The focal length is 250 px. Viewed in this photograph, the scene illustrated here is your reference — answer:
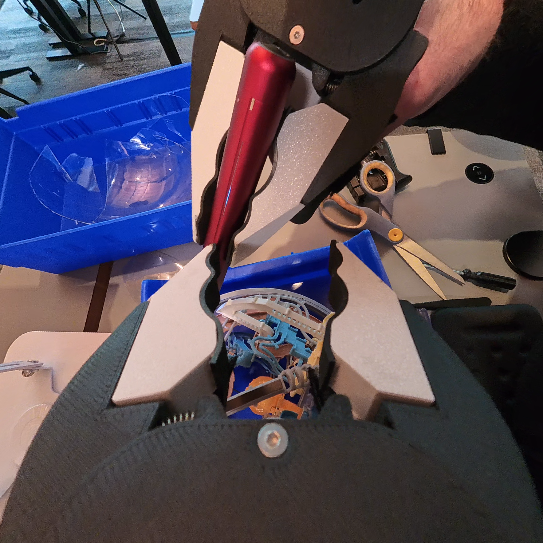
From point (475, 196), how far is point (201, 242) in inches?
14.43

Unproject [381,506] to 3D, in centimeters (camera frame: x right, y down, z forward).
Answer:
(1.8, 3.9, 4.1)

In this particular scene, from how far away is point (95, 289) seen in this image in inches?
13.74

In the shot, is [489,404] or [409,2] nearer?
[489,404]

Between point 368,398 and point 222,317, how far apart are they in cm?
16.0

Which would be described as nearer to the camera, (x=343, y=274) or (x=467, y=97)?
(x=343, y=274)

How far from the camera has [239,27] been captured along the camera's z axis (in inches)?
4.06

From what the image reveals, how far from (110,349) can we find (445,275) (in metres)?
0.34

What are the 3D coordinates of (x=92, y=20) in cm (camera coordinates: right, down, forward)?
(-164.6, -231.2, 228.2)

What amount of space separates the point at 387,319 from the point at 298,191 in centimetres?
7.1

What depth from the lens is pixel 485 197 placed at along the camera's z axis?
32.2 cm

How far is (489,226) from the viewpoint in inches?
12.19

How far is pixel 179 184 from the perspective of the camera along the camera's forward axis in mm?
339

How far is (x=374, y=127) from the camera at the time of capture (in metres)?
0.10

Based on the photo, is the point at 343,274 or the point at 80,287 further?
the point at 80,287

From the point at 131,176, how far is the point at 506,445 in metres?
0.41

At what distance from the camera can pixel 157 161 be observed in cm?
34.4

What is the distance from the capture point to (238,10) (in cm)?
10.1

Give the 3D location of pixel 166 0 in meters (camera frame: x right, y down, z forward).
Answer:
(-0.976, -2.520, 2.285)

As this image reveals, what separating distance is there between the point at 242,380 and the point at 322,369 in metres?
0.16

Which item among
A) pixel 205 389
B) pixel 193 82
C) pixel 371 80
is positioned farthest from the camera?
pixel 193 82

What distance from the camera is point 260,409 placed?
19.1 cm

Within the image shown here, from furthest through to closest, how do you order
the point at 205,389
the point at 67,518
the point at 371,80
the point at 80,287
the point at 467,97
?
the point at 80,287 > the point at 467,97 > the point at 371,80 > the point at 205,389 > the point at 67,518
